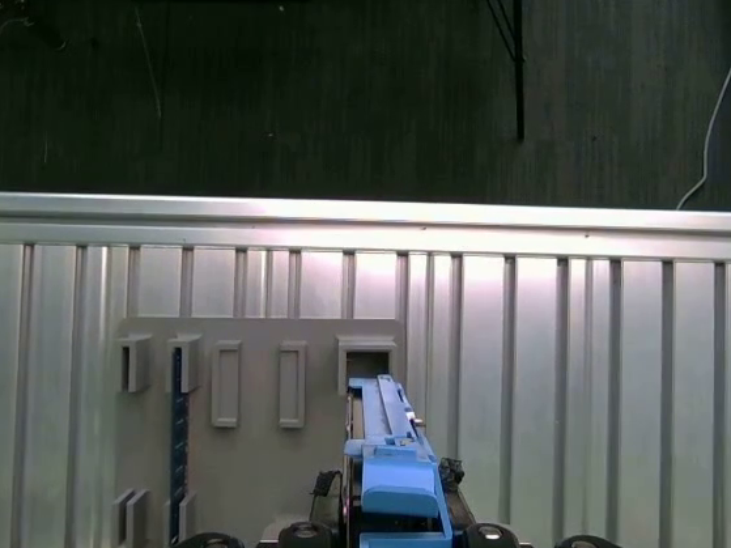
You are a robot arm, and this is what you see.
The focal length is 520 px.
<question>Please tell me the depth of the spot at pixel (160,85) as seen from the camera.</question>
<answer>About 1.142 metres</answer>
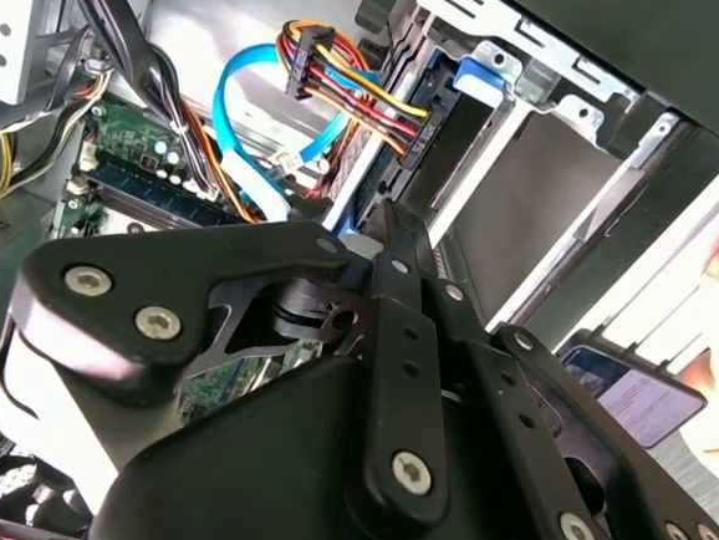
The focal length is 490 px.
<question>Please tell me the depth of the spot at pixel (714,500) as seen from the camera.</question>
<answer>About 1.854 metres</answer>
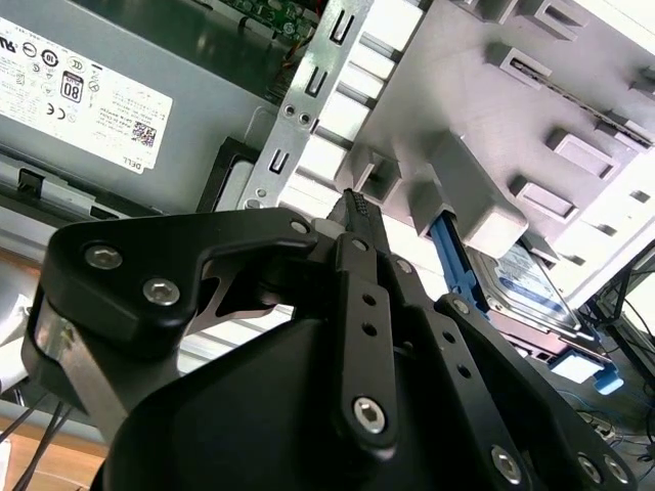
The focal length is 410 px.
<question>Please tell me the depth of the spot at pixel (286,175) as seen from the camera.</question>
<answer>About 0.181 metres</answer>
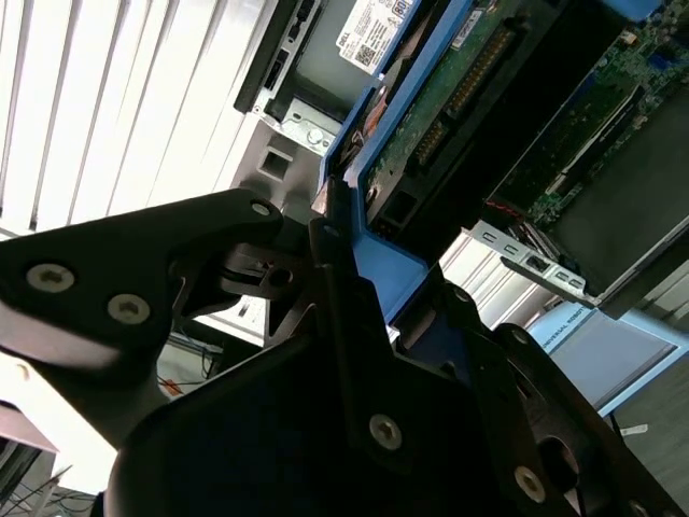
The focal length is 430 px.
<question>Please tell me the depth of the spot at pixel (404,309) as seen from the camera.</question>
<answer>About 0.135 metres</answer>
